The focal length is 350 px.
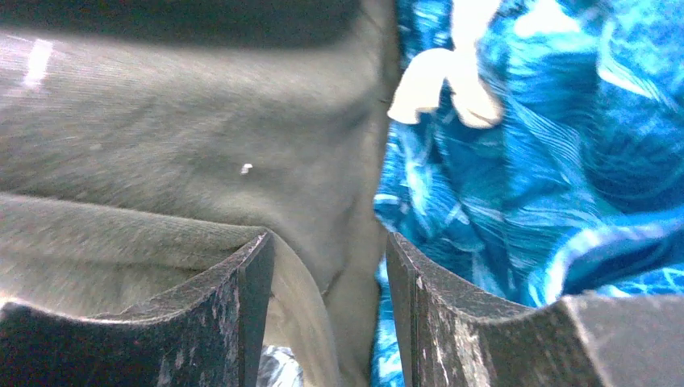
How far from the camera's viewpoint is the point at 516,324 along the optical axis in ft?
0.141

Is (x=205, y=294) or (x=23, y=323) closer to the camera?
(x=23, y=323)

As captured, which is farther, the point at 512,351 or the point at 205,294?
the point at 205,294

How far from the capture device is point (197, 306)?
2.90 inches

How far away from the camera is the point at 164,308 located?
0.072 metres

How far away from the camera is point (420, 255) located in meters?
0.114

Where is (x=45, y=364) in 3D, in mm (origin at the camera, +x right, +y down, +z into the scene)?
(-34, 19, 40)

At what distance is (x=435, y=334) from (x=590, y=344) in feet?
0.141

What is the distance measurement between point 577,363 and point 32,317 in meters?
0.057

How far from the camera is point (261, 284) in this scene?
0.402 ft

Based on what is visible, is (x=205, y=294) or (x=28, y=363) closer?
(x=28, y=363)

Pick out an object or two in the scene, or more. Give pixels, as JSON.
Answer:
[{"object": "shorts", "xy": [532, 161]}, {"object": "cream drawstring", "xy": [440, 81]}]

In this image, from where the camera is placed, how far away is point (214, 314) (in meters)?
0.080

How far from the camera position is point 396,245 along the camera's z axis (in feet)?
0.416

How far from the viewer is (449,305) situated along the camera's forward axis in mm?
71

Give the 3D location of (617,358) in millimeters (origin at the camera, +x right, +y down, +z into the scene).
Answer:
(24, 14, 31)
